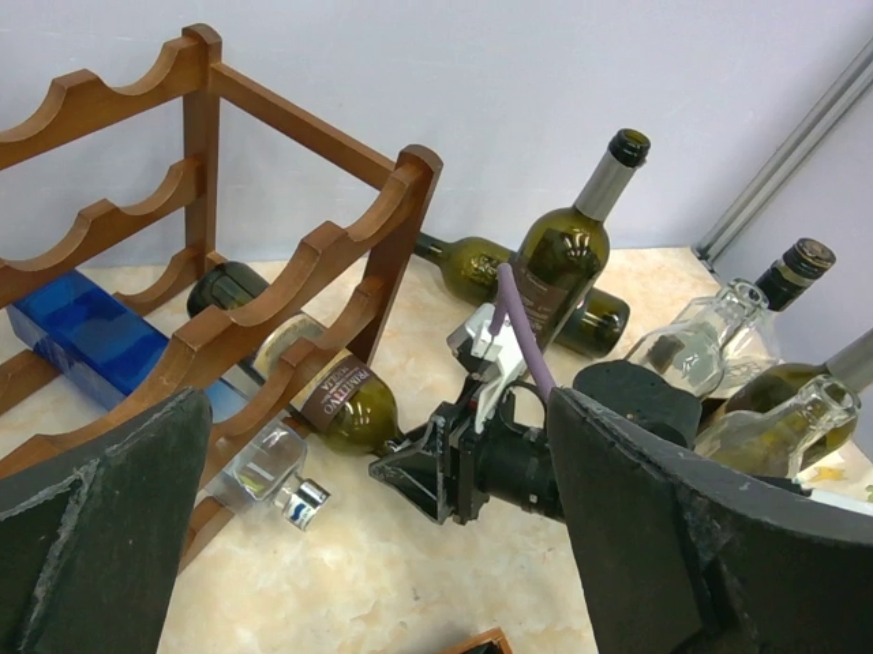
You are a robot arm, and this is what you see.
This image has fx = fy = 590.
Prompt: As a diptych made by cutting this image in two, which panel omits the blue bottle seen at (94, 334), left or right?
Response: Right

Prompt: Which sideways error, left or right from the camera's view, does the blue bottle seen at (94, 334) have when the gripper is the reference?
Response: Left

